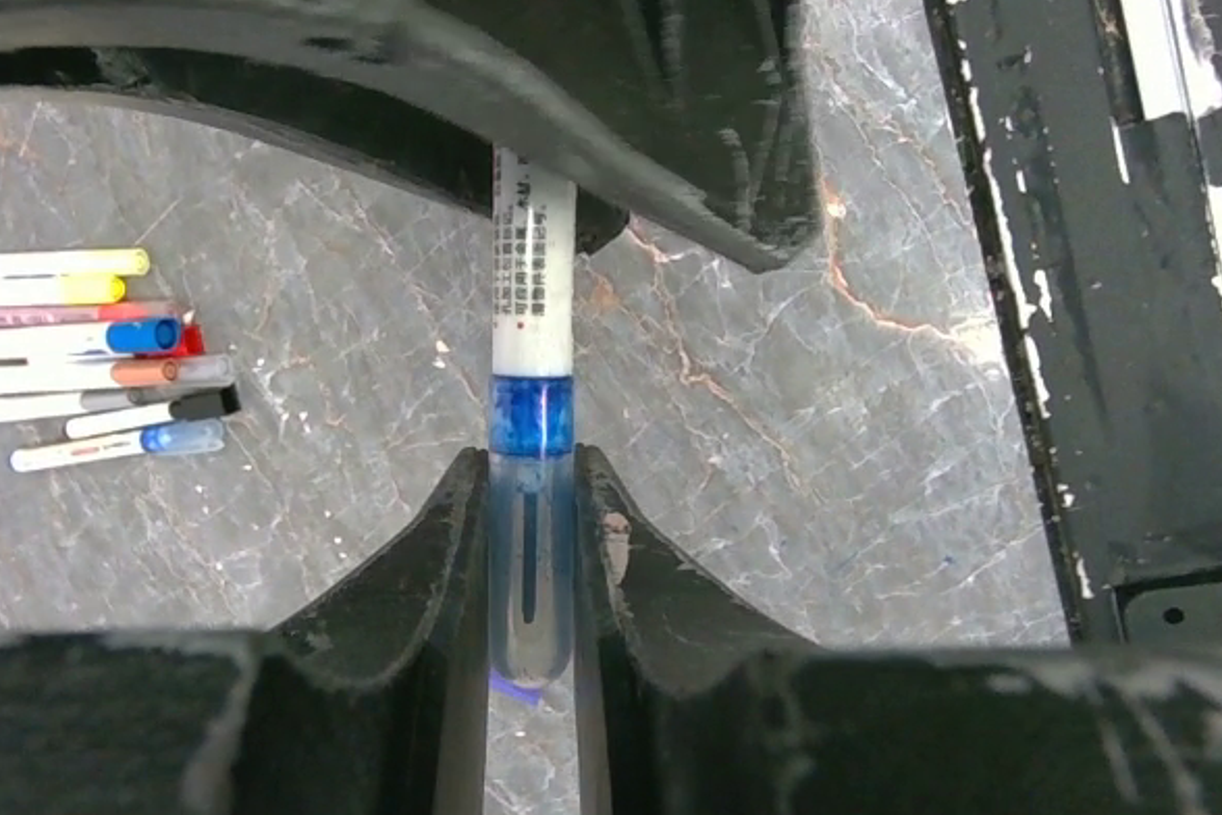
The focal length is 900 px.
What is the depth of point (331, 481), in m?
0.411
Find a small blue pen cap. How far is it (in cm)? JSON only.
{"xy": [146, 335], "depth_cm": 39.4}
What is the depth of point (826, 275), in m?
0.326
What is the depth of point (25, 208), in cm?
43.3
